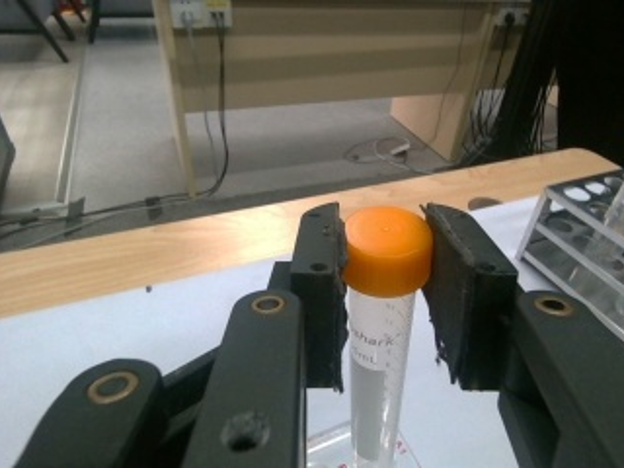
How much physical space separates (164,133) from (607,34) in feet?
5.911

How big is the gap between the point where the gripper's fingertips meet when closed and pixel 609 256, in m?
0.264

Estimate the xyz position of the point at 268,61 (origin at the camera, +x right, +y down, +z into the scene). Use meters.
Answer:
(-0.141, -0.565, 1.394)

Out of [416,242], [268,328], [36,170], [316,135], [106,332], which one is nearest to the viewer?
[268,328]

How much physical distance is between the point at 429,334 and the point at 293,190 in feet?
4.774

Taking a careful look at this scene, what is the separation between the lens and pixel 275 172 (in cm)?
182.7

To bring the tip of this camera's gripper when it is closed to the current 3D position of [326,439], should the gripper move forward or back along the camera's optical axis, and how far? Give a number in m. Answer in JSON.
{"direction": "forward", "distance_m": 0.049}

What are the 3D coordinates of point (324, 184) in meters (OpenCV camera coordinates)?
(0.056, -0.207, 1.768)

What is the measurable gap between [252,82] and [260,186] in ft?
1.454

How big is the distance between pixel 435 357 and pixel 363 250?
0.705ft

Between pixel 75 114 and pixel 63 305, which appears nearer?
pixel 63 305

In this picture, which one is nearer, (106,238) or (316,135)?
(106,238)

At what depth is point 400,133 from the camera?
2197 mm

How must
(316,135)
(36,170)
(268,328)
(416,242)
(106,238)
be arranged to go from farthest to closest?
(316,135)
(36,170)
(106,238)
(416,242)
(268,328)

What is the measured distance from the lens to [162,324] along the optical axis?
29.1cm

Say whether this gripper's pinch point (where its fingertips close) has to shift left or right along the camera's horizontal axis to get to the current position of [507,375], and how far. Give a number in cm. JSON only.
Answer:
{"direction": "right", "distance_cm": 1.9}

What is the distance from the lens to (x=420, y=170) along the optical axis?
6.171 ft

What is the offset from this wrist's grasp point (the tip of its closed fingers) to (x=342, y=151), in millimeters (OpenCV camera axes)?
(129, -396, 1899)

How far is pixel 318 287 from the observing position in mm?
77

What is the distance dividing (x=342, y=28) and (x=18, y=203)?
1.291m

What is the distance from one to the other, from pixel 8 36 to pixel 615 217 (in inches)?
159.87

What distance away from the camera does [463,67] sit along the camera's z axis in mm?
1610

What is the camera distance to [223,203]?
1.620 meters

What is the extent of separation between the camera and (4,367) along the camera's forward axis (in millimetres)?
262

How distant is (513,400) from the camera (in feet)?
0.240

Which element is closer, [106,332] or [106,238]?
[106,332]

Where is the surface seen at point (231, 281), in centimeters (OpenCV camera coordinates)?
(-6.1, 3.6, 32.5)
